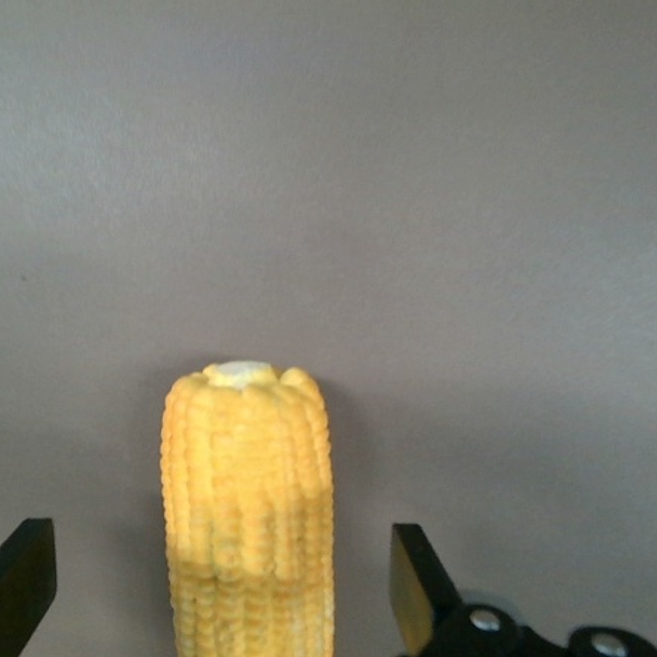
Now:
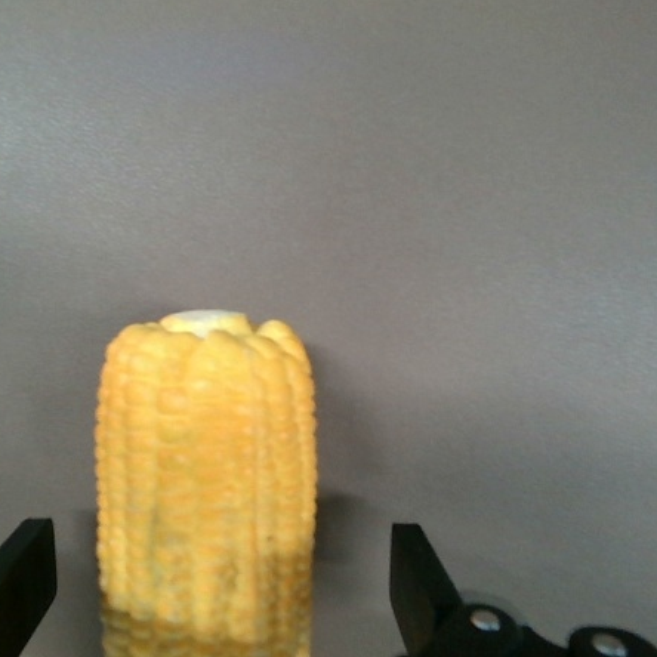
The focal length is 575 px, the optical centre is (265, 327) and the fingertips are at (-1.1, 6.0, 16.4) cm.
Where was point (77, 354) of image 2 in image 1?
[138, 395]
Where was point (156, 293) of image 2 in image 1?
[197, 343]
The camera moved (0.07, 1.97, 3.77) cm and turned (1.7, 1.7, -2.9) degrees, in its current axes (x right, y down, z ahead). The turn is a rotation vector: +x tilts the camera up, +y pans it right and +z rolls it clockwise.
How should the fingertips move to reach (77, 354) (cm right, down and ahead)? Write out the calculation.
In image 1: (138, 395)
Lens distortion: small
With the camera's turn undone = (138, 395) rotated by (-1.7, -1.7, 2.9) degrees = (116, 406)
Parallax in y = 406 - 354 = 52 px
Pixels from centre = 406 - 327 = 79 px
Depth = (focal length × move down - pixels from centre × move ahead) / parallax = (575 × 1.97 - 79 × 3.77) / 52 = (1132.75 - 297.83) / 52 = 834.92 / 52 = 16.1 cm
Right of the camera = (x - centre x) × depth / focal length = (77 - 265) × 16.1 / 575 = -5.3 cm
Down from the camera = (y - centre y) × depth / focal length = (354 - 327) × 16.1 / 575 = 0.8 cm
Offset = (right, down, depth) - fingertips = (-5.3, 0.8, 16.1) - (-1.1, 6.0, 16.4) = (-4.2, -5.2, -0.3) cm
Between the fingers? no
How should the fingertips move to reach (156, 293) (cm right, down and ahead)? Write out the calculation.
In image 1: (197, 343)
Lens distortion: small
With the camera's turn undone = (197, 343) rotated by (-1.7, -1.7, 2.9) degrees = (178, 356)
Parallax in y = 356 - 293 = 63 px
Pixels from centre = 356 - 327 = 29 px
Depth = (focal length × move down - pixels from centre × move ahead) / parallax = (575 × 1.97 - 29 × 3.77) / 63 = (1132.75 - 109.33) / 63 = 1023.42 / 63 = 16.2 cm
Right of the camera = (x - centre x) × depth / focal length = (156 - 265) × 16.2 / 575 = -3.1 cm
Down from the camera = (y - centre y) × depth / focal length = (293 - 327) × 16.2 / 575 = -1.0 cm
Offset = (right, down, depth) - fingertips = (-3.1, -1.0, 16.2) - (-1.1, 6.0, 16.4) = (-2.0, -7.0, -0.2) cm
Between the fingers? no
